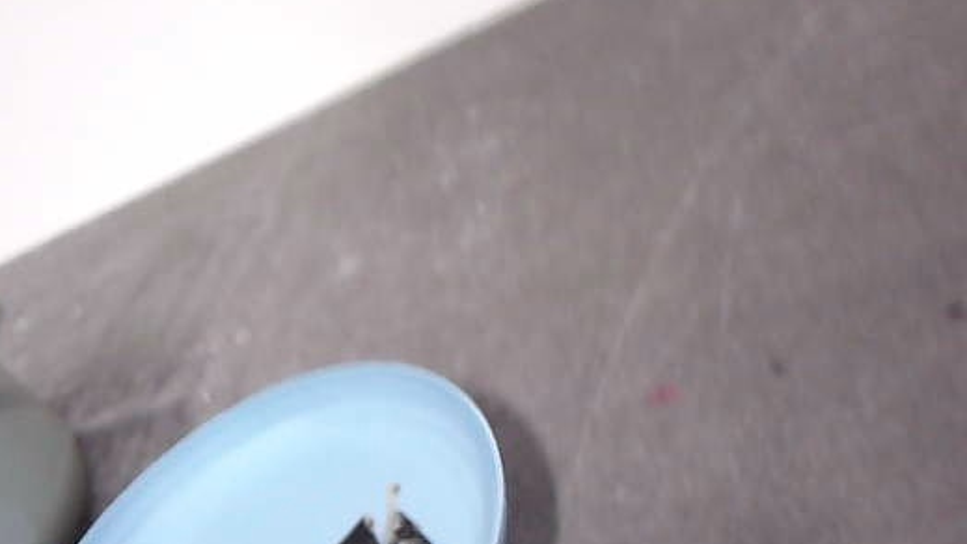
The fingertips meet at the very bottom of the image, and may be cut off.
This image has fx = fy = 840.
Question: distance from fingertips to the plate located at (261, 530)?
Answer: 21.3 cm

